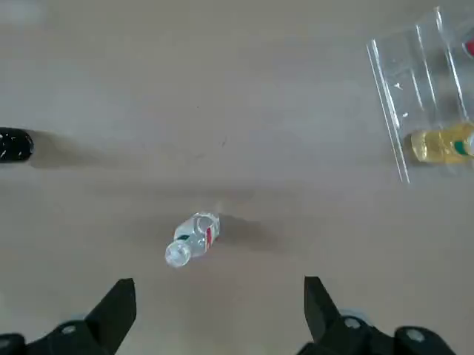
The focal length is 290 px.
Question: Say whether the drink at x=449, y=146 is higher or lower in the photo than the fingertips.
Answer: higher

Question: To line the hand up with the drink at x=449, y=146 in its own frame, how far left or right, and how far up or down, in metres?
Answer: right: 0.334, then up: 0.072

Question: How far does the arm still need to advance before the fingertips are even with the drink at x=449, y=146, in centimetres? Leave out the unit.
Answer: 29.3

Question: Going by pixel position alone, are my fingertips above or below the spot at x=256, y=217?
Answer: below

